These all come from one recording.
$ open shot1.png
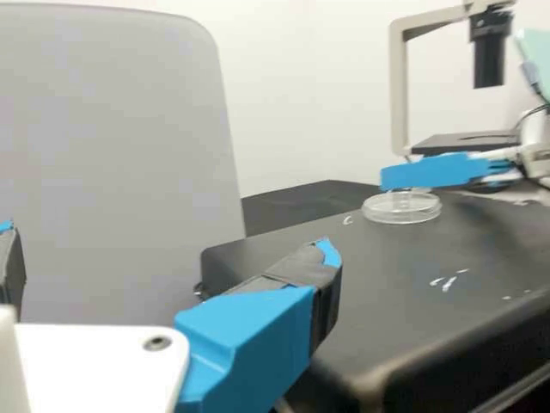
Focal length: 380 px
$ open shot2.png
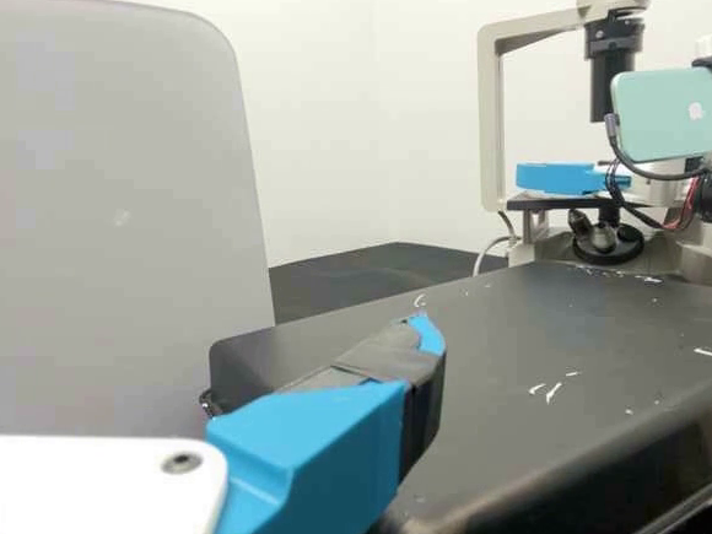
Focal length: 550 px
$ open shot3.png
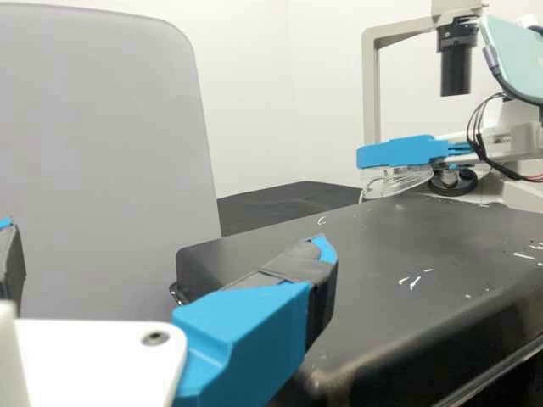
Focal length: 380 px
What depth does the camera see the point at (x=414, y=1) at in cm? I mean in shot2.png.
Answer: 133.9
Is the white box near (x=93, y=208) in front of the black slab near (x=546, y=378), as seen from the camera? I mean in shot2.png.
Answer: No
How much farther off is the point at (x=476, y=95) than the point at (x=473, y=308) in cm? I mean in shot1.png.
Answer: 81.4
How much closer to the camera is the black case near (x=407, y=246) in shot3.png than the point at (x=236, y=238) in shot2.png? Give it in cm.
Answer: 9.1
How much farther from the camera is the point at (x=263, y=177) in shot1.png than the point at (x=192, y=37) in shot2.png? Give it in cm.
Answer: 102.4
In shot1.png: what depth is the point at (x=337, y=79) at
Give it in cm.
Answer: 138.2
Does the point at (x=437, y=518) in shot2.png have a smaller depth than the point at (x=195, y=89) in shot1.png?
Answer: Yes
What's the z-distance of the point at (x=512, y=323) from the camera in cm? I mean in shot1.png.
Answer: 22.6
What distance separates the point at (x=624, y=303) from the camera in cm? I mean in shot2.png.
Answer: 38.2
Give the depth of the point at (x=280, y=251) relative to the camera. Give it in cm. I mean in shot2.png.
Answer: 138.8
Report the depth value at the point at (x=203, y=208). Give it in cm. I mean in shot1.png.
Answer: 42.0
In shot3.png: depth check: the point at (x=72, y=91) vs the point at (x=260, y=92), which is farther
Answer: point at (x=260, y=92)
